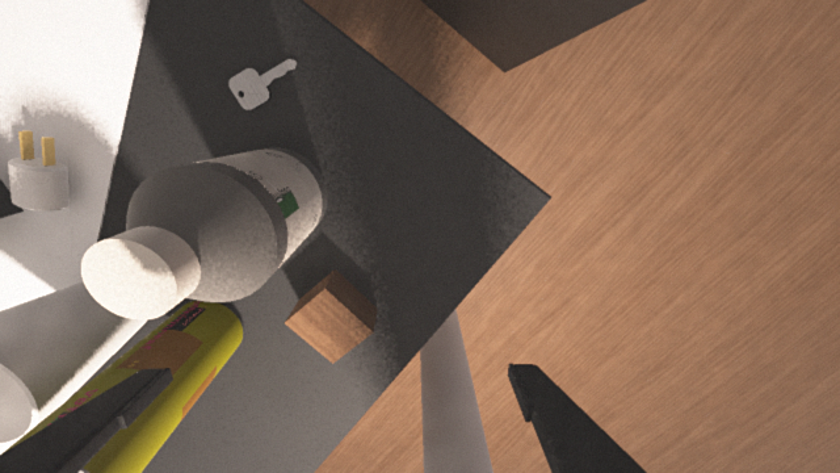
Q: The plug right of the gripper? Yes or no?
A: no
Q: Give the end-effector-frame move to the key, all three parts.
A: left by 76 mm, up by 97 mm, forward by 145 mm
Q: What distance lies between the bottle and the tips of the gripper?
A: 77 mm
